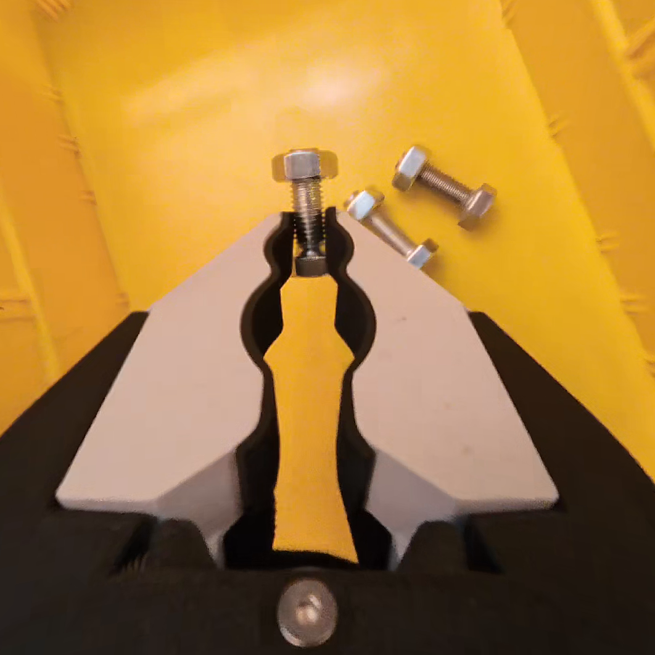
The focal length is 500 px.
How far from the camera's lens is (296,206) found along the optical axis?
13.7cm

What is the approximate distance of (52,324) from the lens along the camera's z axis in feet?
0.548

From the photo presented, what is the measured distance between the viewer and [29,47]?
0.631 feet

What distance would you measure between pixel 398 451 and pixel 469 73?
16.4 cm

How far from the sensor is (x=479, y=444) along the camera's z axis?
0.241ft

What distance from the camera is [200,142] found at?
7.77 inches

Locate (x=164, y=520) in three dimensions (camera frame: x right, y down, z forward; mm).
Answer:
(-21, 23, 65)

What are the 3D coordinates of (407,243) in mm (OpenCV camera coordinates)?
(29, -33, 184)

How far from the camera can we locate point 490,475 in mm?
70

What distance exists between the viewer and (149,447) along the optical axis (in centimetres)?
7.1

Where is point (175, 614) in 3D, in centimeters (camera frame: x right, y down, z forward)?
(-1.5, 2.7, 5.2)

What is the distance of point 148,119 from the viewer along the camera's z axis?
19.9cm

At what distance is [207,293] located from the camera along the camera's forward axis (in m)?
0.099
